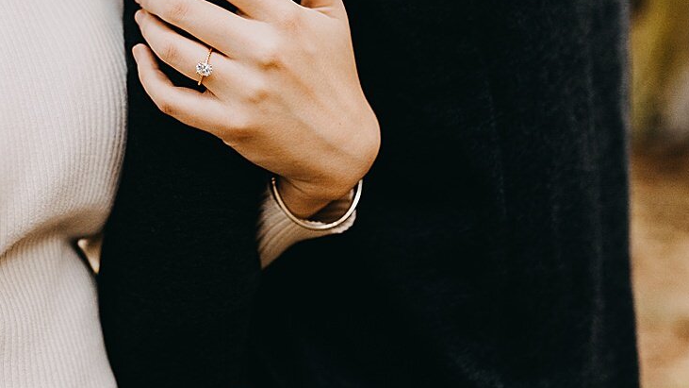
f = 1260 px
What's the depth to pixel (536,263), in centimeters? 84.2cm
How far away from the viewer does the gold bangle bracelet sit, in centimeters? 79.3cm
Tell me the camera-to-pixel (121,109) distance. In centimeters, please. 77.6cm
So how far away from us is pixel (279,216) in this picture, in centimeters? 79.4cm
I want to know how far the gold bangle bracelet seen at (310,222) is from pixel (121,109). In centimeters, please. 14.0cm
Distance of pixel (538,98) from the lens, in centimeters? 82.8cm
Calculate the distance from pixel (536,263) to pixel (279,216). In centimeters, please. 18.6cm
